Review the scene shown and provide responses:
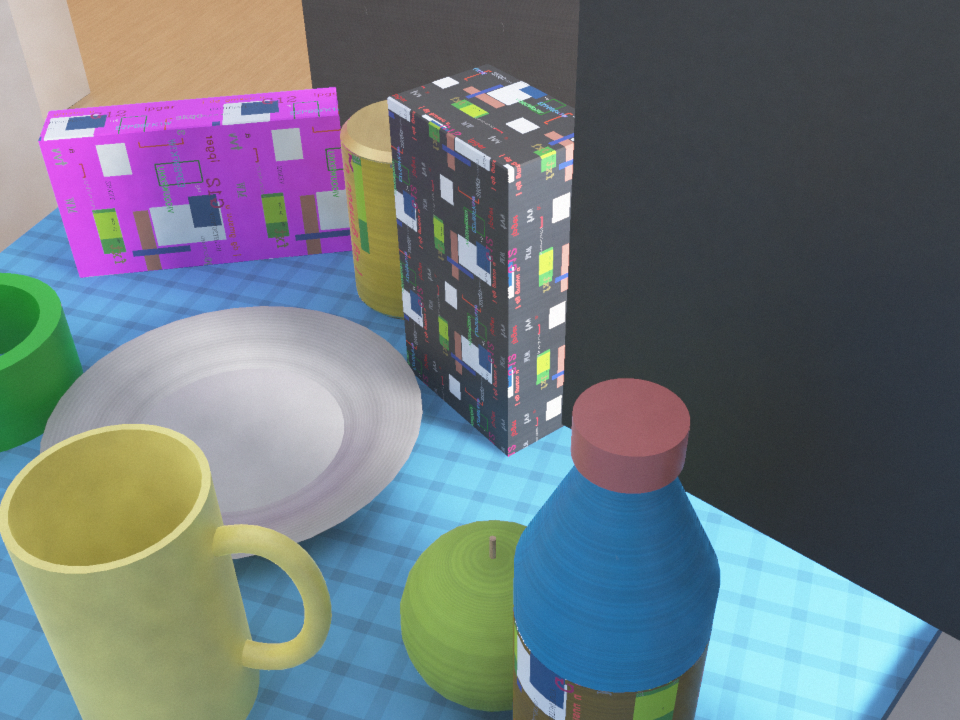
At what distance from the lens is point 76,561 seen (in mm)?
406

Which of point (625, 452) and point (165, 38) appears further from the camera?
point (165, 38)

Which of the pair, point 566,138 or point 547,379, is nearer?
point 566,138

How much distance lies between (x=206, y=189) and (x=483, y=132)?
0.812 feet

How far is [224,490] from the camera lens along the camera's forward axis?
515 mm

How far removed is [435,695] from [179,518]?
12.5cm

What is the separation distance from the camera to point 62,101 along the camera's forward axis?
2.203 meters

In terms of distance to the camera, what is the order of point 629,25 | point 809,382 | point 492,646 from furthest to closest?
point 492,646 > point 809,382 > point 629,25

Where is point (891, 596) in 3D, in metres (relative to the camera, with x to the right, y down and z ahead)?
(0.140, 0.080, 0.361)

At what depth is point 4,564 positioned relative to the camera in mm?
487

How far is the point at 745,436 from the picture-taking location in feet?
1.212

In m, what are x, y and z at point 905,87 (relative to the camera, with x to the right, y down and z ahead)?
(0.109, -0.070, 0.271)

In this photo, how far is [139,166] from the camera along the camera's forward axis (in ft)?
2.052

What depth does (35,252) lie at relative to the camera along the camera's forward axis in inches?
27.18

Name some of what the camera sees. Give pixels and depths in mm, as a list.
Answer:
- plate (263,409): 561 mm
- mug (158,598): 352 mm

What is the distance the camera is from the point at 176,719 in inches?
15.38

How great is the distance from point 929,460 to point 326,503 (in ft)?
0.895

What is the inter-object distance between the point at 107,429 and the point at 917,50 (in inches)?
11.48
